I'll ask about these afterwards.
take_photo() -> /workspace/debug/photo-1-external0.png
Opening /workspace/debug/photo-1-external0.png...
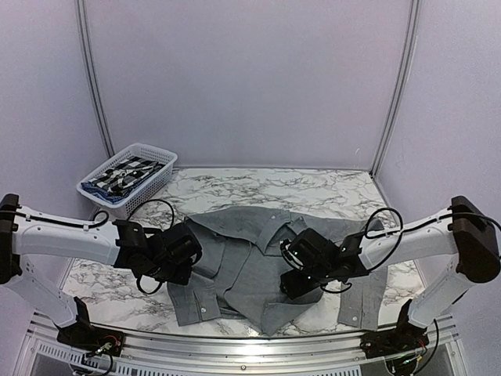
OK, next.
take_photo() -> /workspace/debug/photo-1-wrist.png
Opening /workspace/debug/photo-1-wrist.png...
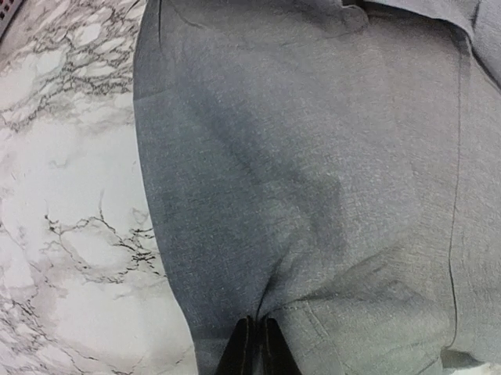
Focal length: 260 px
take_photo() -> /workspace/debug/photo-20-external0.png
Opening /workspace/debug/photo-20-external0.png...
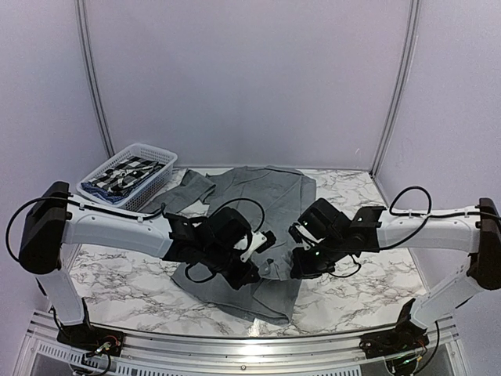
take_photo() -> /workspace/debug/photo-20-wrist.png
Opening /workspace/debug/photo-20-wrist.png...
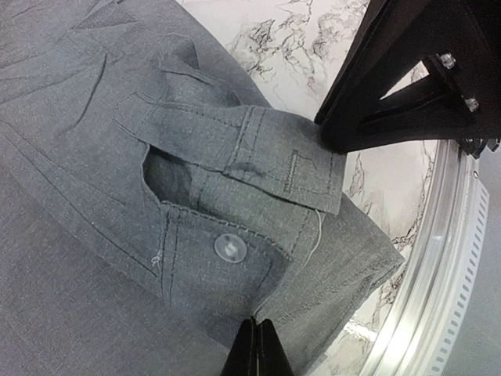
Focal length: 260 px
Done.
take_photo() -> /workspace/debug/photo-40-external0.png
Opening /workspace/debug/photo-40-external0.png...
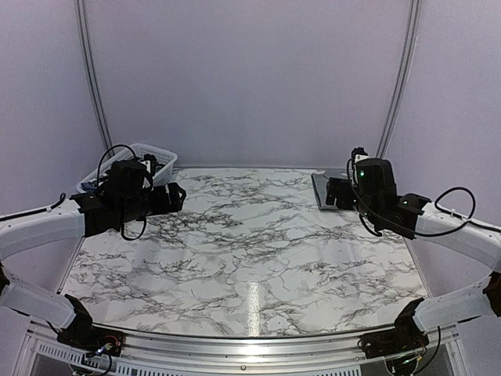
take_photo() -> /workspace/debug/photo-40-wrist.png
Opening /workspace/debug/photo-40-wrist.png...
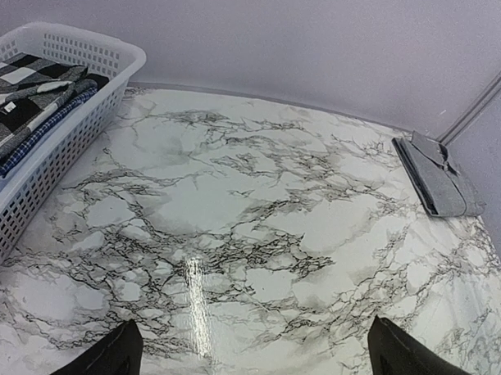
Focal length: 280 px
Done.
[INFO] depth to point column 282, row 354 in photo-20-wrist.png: 7 cm
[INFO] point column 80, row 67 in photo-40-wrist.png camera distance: 28 cm
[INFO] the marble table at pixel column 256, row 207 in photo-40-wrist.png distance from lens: 36 cm
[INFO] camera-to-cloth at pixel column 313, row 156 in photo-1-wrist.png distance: 14 cm
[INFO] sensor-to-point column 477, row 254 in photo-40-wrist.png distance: 47 cm
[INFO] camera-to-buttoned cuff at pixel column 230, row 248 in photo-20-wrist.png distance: 9 cm
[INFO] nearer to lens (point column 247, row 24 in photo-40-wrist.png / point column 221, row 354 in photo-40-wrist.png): Point column 221, row 354 in photo-40-wrist.png
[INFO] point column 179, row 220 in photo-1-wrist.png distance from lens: 14 cm
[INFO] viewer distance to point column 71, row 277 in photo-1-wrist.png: 14 cm
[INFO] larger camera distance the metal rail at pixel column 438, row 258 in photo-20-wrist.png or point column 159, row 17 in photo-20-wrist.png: The metal rail at pixel column 438, row 258 in photo-20-wrist.png
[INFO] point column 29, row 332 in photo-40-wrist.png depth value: 19 cm
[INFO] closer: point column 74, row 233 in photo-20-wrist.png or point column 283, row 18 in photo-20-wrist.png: Point column 74, row 233 in photo-20-wrist.png
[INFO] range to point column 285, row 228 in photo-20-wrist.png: 10 cm
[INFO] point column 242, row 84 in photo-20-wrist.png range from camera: 18 cm
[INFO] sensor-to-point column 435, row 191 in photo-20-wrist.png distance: 22 cm
